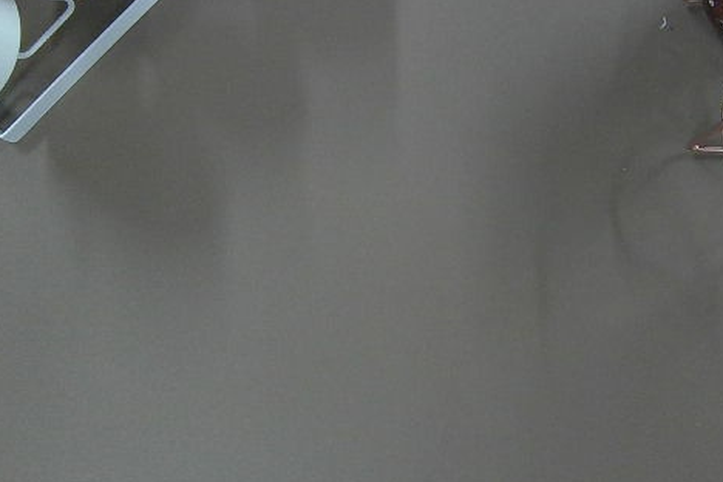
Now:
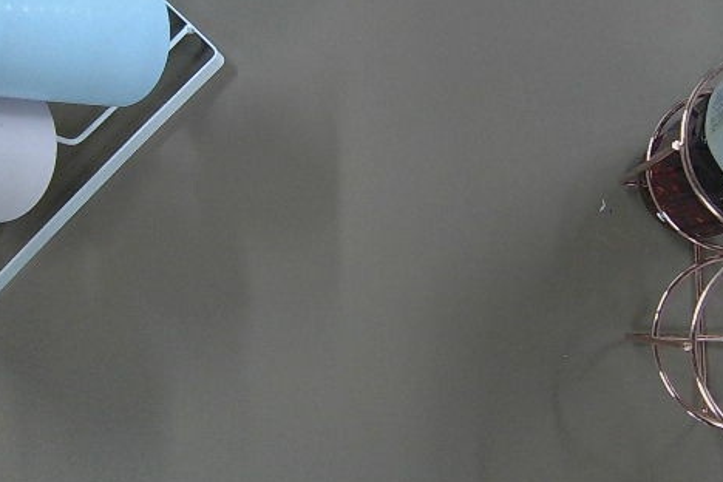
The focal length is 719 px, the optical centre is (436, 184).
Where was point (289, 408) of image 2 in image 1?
[347, 217]
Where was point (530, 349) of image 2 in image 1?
[589, 162]
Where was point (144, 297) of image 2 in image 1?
[200, 109]
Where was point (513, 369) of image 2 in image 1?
[572, 182]
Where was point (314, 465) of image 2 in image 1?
[372, 272]
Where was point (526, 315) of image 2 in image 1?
[585, 130]
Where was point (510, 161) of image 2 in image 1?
out of view
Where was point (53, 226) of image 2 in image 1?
[109, 37]
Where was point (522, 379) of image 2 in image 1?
[582, 191]
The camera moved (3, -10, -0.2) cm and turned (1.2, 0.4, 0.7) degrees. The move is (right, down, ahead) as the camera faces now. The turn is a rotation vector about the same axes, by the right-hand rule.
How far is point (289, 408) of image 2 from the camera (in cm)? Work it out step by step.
Same point in image 1: (347, 217)
Lens distortion: small
Without the rotation = (347, 217) rotated by (-1.2, -0.4, -0.7) degrees = (342, 233)
Shift in y = 233 - 408 = -175 px
Pixels from centre = 233 - 184 = 49 px
Depth = (focal length × move down - pixels from centre × move ahead) / shift = (719 × (-10) - 49 × (-0.2)) / (-175) = (-7190 - (-9.8)) / (-175) = -7180.2 / (-175) = 41.0 cm
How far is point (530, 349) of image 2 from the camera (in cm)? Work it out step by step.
Same point in image 1: (589, 162)
Lens distortion: small
Without the rotation = (589, 162) rotated by (-1.2, -0.4, -0.7) degrees = (584, 175)
Shift in y = 175 - 349 = -174 px
Pixels from centre = 175 - 184 = -9 px
Depth = (focal length × move down - pixels from centre × move ahead) / shift = (719 × (-10) - (-9) × (-0.2)) / (-174) = (-7190 - 1.8) / (-174) = -7191.8 / (-174) = 41.3 cm
